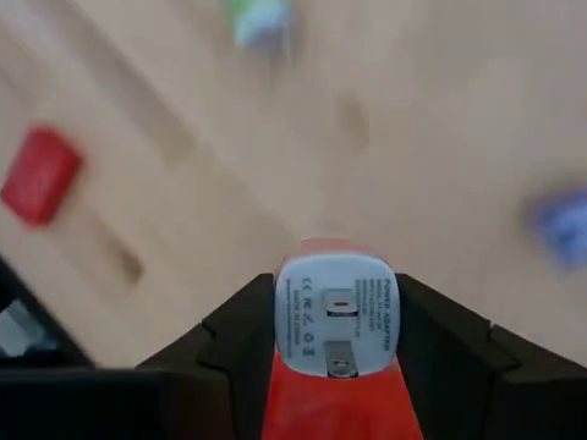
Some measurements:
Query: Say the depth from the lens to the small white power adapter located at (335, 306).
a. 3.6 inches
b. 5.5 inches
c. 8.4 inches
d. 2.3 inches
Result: a. 3.6 inches
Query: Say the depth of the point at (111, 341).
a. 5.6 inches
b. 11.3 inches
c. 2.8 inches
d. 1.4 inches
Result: b. 11.3 inches
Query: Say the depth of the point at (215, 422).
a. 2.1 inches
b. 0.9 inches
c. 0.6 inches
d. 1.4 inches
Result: a. 2.1 inches
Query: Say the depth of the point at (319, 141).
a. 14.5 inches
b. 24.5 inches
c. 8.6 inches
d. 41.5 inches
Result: c. 8.6 inches
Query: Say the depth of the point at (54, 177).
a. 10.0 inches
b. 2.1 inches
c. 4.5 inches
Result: a. 10.0 inches
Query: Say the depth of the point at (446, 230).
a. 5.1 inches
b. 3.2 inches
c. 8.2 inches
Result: c. 8.2 inches
